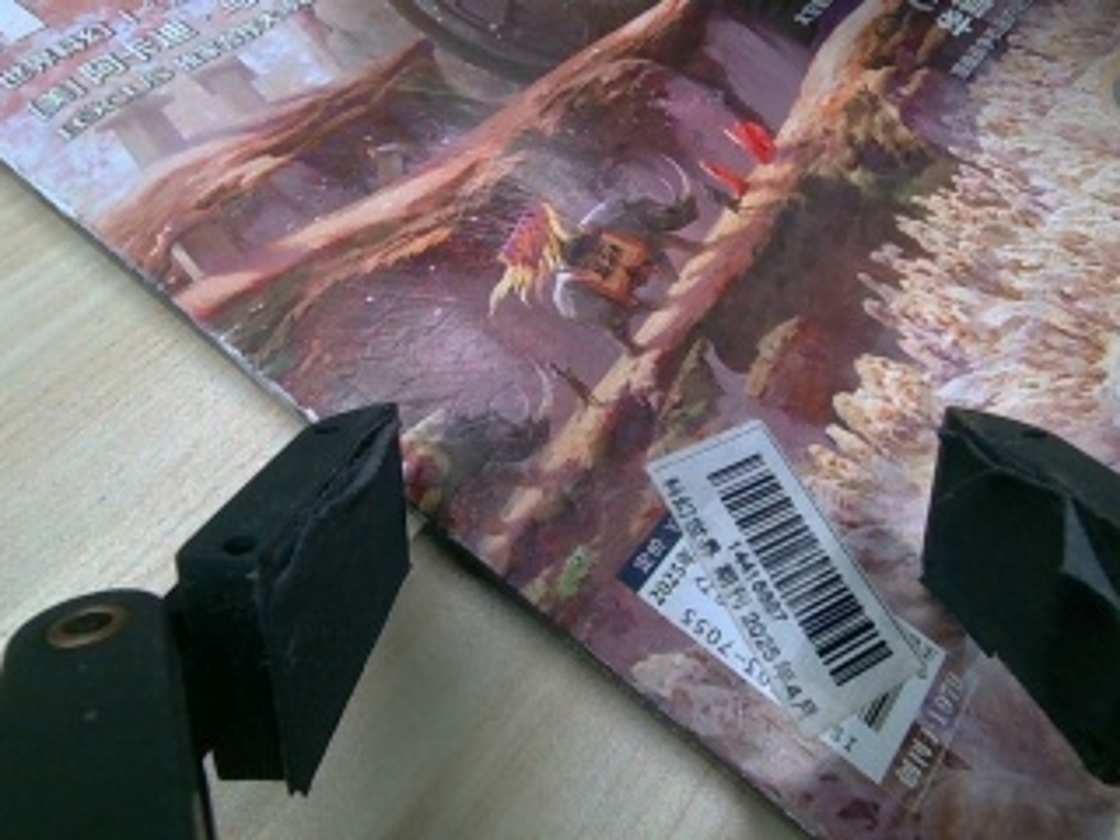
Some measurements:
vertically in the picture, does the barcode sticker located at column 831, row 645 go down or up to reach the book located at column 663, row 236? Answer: up
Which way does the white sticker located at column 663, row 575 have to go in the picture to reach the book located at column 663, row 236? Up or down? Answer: up
